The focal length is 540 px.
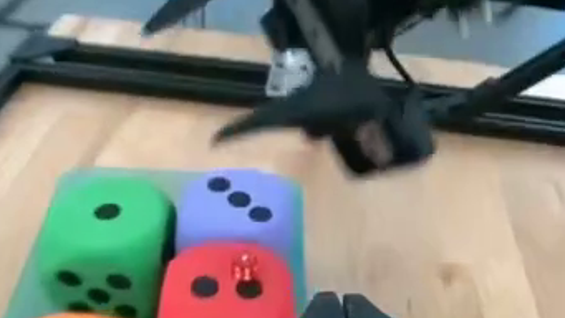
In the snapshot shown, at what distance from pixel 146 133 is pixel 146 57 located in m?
0.132

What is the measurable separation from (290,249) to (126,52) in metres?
0.415

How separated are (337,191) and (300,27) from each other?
26.5cm

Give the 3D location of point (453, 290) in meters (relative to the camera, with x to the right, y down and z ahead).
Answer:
(0.142, 0.109, 0.434)

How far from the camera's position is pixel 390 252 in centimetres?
46.2

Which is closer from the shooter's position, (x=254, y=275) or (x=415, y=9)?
(x=415, y=9)

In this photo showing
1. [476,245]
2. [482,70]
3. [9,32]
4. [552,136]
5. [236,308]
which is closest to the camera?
[236,308]

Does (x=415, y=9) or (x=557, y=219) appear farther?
(x=557, y=219)

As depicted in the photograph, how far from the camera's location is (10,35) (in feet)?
8.312

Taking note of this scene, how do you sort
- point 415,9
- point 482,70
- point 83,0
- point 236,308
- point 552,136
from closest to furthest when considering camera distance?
point 415,9 → point 236,308 → point 552,136 → point 482,70 → point 83,0

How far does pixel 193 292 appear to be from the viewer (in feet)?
1.023

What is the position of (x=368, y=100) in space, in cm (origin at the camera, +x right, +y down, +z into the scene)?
(3.9, -2.6, 25.0)

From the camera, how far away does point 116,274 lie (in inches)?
13.38

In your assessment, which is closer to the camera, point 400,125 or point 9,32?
point 400,125

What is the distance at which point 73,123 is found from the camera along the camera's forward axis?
0.577 metres

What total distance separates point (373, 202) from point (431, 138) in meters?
0.252

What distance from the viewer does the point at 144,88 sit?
62.5 cm

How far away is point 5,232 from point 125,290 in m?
0.169

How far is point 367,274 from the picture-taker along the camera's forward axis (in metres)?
0.440

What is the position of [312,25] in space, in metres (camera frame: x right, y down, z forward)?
(0.015, -0.064, 0.271)

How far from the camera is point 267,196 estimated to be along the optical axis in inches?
15.23

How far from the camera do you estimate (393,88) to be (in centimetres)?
26.2

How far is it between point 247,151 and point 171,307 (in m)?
0.274
